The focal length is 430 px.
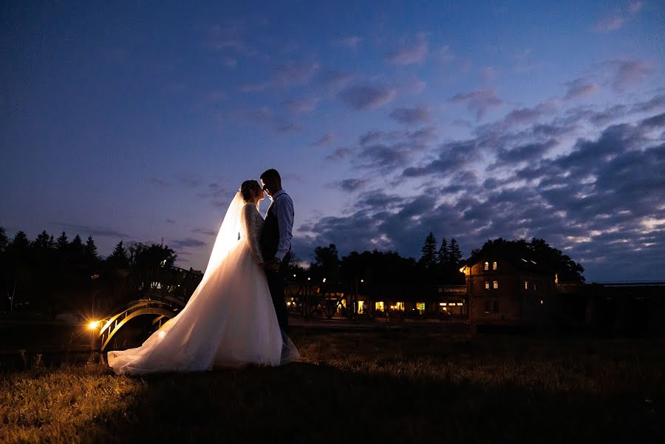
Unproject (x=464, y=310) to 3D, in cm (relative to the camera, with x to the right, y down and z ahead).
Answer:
(2056, 1376, 6662)

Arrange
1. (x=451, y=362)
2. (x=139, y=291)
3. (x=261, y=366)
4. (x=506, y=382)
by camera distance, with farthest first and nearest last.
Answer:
(x=139, y=291) > (x=451, y=362) > (x=261, y=366) > (x=506, y=382)

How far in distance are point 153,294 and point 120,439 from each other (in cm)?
810

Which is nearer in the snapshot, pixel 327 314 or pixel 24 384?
pixel 24 384

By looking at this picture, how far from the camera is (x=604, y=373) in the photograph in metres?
5.73

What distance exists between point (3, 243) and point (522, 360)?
9083cm

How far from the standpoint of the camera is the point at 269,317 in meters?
6.52

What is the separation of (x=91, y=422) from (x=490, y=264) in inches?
2230

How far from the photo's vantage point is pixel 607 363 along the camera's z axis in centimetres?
684

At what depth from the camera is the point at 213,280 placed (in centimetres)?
651

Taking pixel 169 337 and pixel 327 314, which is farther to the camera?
pixel 327 314

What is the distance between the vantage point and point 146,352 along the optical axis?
5.89m

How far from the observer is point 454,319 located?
205ft

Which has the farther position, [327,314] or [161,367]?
[327,314]

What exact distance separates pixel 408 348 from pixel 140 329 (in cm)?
677

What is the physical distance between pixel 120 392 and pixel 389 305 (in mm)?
68840

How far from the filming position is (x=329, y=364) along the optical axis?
257 inches

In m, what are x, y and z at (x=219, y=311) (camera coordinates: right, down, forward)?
(-1.64, 1.29, 6.16)

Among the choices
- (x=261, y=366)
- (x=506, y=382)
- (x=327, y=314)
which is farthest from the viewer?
(x=327, y=314)

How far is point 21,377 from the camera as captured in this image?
5391 mm

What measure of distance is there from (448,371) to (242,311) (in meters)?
3.02

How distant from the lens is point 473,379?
16.6ft

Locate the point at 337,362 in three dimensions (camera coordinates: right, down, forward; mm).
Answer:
(77, 2246, 6820)
